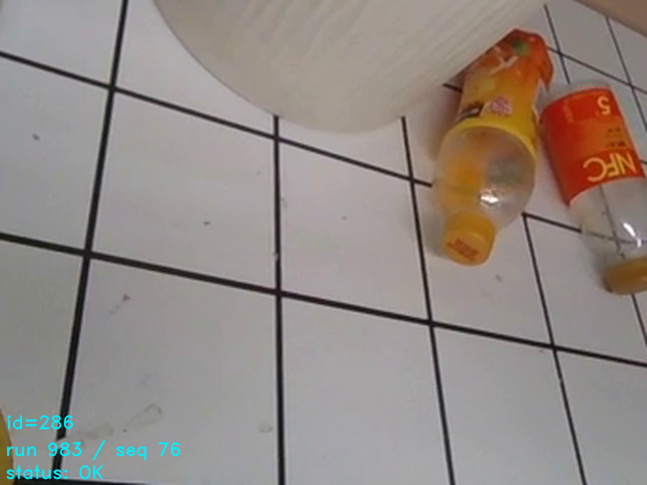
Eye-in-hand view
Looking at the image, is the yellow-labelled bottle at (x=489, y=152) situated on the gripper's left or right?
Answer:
That's right.
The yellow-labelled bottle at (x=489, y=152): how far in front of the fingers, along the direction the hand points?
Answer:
Approximately 35.9 cm.
